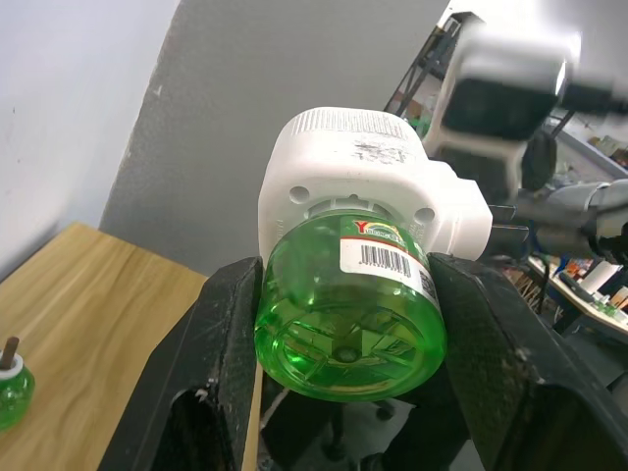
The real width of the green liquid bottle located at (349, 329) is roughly 3.8 centimeters.
